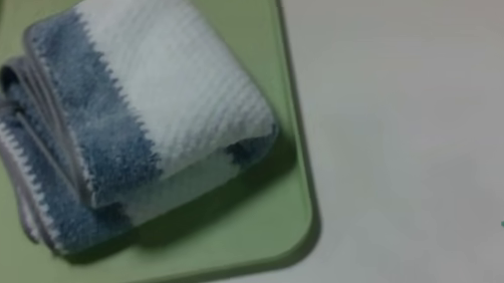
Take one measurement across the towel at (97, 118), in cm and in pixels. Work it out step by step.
Actual size ≈ 17.3 cm
Endpoints: (4, 163), (232, 55)
Apparent size = √((232 - 4)² + (163 - 55)²) = 252 px
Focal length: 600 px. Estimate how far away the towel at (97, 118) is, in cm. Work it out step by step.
Distance from the camera = focal length · actual size / apparent size = 600 · 17.3 / 252 = 41.2 cm
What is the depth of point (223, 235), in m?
0.419
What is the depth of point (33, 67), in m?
0.420
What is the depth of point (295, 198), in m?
0.430
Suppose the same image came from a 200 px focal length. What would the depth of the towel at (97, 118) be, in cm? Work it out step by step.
Distance from the camera = focal length · actual size / apparent size = 200 · 17.3 / 252 = 13.7 cm
